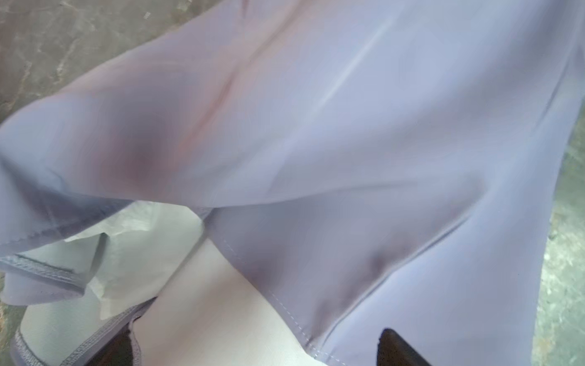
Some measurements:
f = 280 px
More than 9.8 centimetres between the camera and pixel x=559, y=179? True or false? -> true
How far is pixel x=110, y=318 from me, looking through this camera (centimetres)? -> The camera is 20.5 centimetres from pixel x=110, y=318.
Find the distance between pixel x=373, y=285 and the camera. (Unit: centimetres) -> Depth: 18.3 centimetres.
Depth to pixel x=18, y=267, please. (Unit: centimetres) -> I'd say 15.0 centimetres.
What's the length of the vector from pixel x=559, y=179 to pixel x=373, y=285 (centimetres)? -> Straight line: 11.4 centimetres.
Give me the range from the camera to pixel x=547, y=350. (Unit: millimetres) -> 170 millimetres from the camera.
